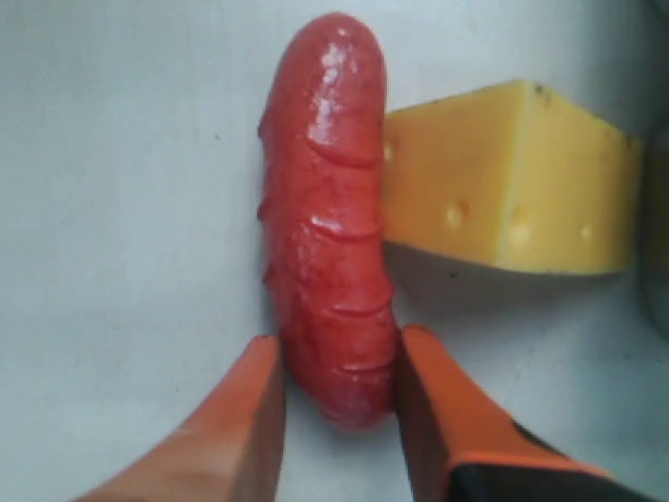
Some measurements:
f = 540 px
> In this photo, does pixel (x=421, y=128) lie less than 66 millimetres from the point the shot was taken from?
No
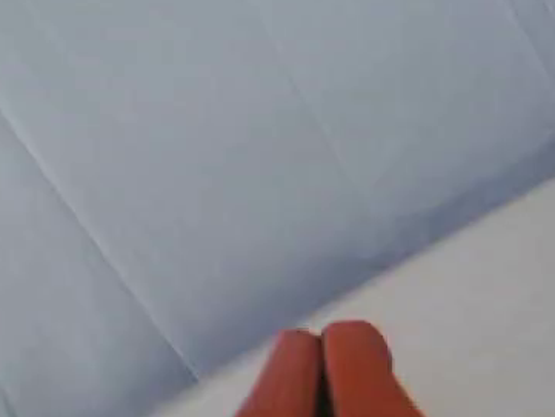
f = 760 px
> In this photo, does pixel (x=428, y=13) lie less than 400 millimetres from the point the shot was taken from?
No
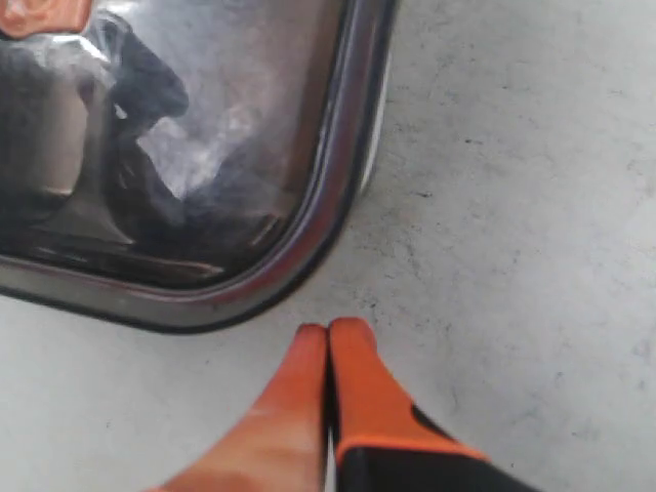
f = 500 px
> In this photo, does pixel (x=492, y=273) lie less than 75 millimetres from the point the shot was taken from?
No
